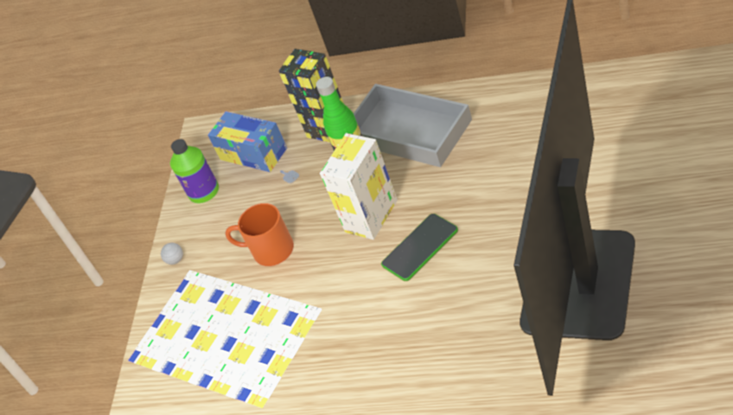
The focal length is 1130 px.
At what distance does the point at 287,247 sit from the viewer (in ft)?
6.785

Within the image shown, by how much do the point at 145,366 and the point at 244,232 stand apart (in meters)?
0.297

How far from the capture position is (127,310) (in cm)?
326.2

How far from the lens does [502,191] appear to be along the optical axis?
2.050 m

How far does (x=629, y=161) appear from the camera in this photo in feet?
6.625

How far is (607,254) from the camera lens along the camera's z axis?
6.191ft

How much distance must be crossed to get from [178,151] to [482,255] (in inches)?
24.38

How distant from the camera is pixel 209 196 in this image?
222.6 cm

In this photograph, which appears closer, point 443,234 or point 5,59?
point 443,234

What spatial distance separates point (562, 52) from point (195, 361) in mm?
830

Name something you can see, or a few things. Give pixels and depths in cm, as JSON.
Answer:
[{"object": "box", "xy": [359, 186], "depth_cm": 196.5}]

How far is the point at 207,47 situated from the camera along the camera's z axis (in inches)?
156.58

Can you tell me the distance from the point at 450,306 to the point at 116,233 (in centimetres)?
182.0

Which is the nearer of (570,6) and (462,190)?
(570,6)

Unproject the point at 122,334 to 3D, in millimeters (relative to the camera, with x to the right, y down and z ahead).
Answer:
(-694, 360, 3209)

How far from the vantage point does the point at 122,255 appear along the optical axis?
134.39 inches

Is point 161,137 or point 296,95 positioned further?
point 161,137

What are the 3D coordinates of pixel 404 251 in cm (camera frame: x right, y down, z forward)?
(6.7, 7.8, 200.7)
